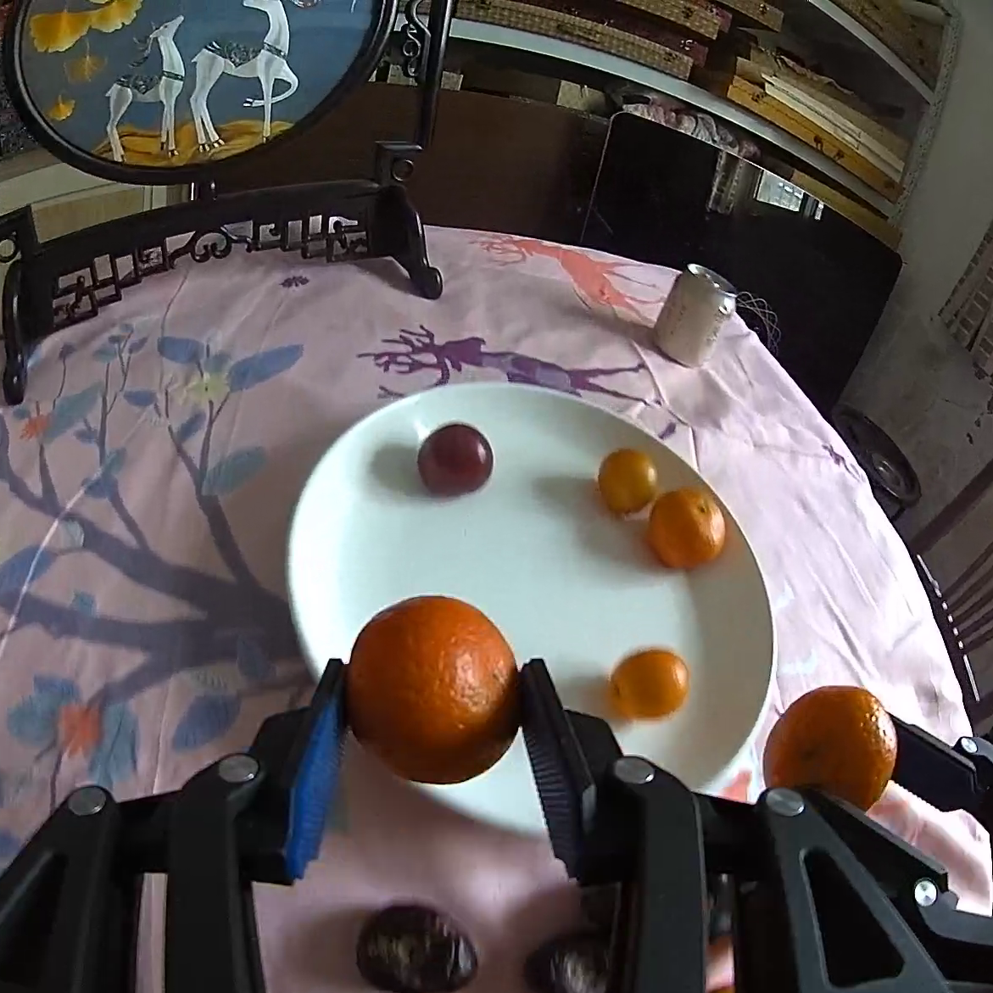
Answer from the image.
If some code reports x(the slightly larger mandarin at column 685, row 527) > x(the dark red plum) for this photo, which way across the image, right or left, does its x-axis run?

right

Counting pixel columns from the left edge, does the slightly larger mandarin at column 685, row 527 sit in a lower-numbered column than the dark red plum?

no

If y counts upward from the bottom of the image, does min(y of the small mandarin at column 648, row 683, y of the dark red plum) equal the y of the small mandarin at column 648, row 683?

yes

